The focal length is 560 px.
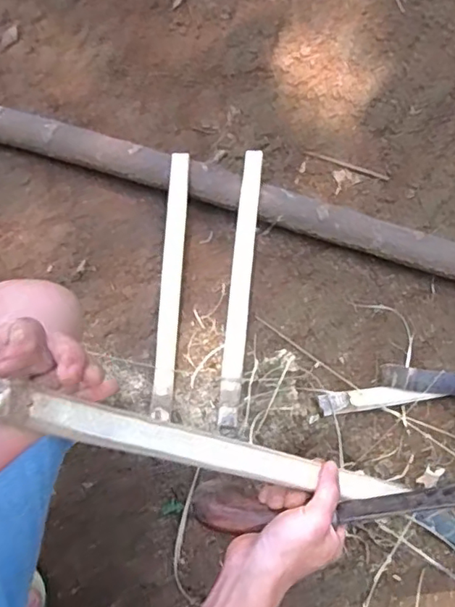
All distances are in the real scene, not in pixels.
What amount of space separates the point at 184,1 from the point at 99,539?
38.52 inches

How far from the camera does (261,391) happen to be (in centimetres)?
79.0

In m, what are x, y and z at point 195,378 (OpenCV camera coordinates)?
(-0.041, 0.109, 0.814)

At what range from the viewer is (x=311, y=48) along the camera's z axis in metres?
1.064

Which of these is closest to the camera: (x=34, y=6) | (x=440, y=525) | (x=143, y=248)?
(x=440, y=525)

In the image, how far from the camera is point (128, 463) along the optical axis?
2.521 feet

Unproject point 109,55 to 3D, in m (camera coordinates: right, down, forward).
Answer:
(-0.213, -0.462, 1.112)

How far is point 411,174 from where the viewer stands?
93.3 cm

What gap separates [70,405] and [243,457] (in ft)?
0.468

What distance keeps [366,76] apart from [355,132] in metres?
0.127

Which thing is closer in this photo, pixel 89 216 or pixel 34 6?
pixel 89 216

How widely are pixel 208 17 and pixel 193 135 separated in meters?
0.272

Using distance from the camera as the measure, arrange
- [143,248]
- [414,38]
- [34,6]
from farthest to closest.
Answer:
1. [34,6]
2. [414,38]
3. [143,248]

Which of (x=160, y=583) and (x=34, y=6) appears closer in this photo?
(x=160, y=583)

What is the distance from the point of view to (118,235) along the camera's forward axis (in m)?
0.937

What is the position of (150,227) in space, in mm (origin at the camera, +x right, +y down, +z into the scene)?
(-119, -121, 938)

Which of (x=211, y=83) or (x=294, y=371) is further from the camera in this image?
(x=211, y=83)

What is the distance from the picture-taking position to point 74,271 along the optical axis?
2.993ft

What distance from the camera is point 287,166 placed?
964 mm

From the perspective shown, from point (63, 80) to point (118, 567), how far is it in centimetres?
85.1

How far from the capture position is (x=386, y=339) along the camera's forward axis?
819mm

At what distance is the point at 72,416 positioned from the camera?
38.4cm

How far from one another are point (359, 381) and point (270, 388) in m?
0.131
